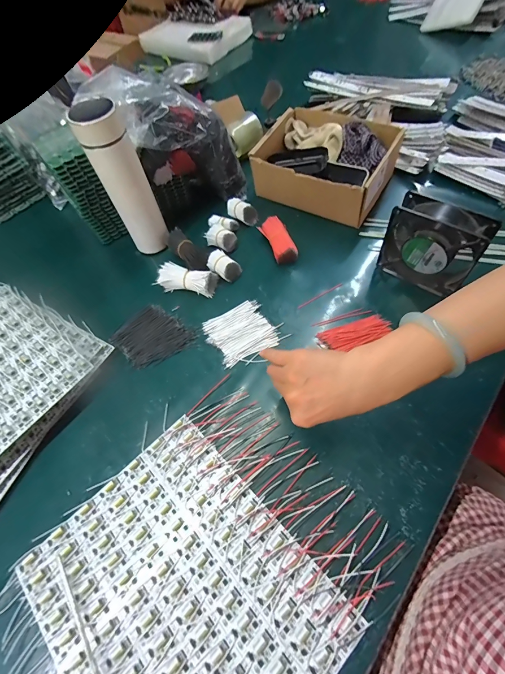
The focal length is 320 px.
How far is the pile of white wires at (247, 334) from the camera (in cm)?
47.8
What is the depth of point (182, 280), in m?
0.507
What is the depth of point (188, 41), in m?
0.907
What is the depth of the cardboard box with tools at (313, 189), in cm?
58.1
